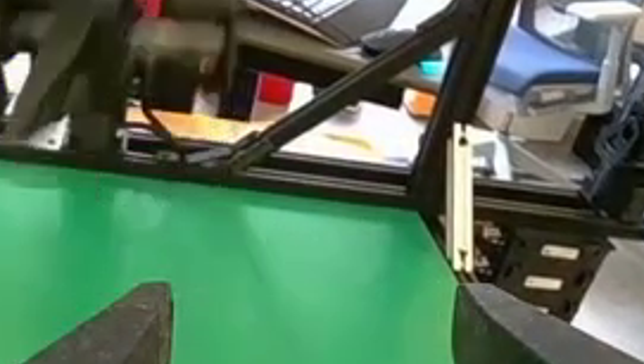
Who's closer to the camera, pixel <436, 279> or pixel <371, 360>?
pixel <371, 360>

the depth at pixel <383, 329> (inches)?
26.3 inches

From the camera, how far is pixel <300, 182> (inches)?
32.6 inches

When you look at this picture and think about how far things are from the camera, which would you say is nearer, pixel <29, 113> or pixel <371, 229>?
pixel <29, 113>

